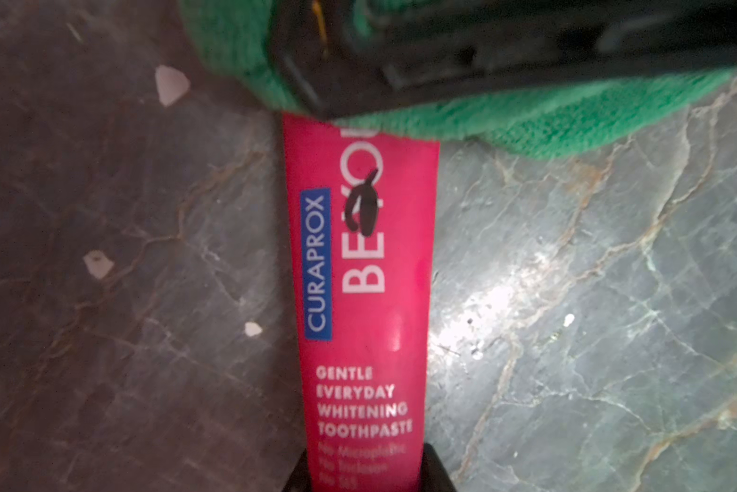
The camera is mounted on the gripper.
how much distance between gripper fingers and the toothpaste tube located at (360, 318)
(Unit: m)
0.050
